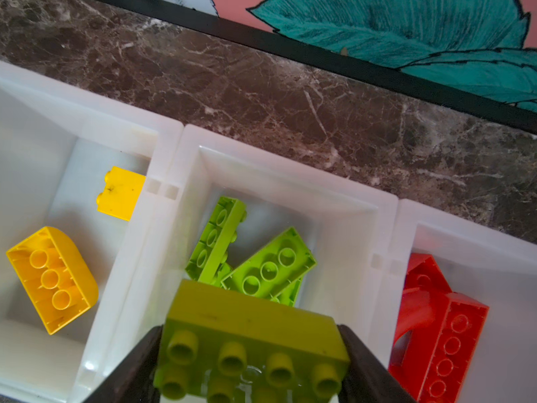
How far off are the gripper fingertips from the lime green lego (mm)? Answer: Around 29 mm.
